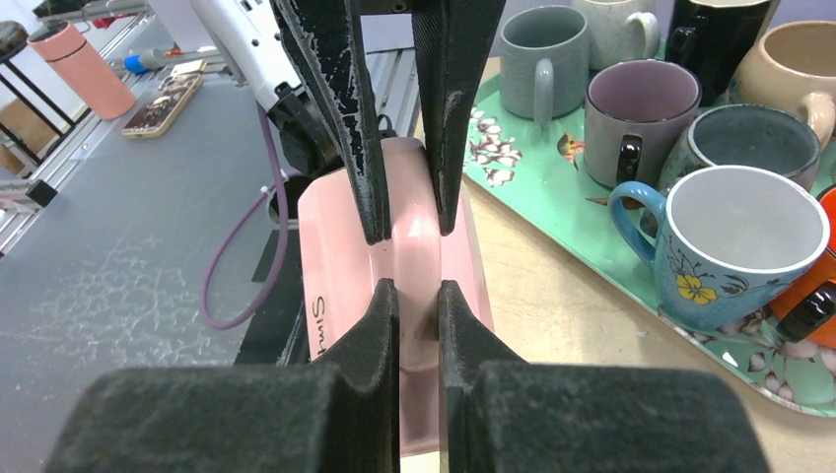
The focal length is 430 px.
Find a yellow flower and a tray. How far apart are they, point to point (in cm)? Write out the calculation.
Yellow flower: at (695, 293), depth ≈ 26.6 cm
Tray: at (523, 162), depth ≈ 45.7 cm
Gap in the image plane ≈ 13.4 cm
Depth gap = 45.7 - 26.6 = 19.1 cm
Total distance = √(gap in the image plane² + depth gap²) = √(13.4² + 19.1²) = 23.3 cm
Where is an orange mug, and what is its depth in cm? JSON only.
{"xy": [802, 307], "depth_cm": 24.5}
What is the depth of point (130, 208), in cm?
54.7
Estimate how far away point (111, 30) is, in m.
1.076
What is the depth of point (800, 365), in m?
0.289
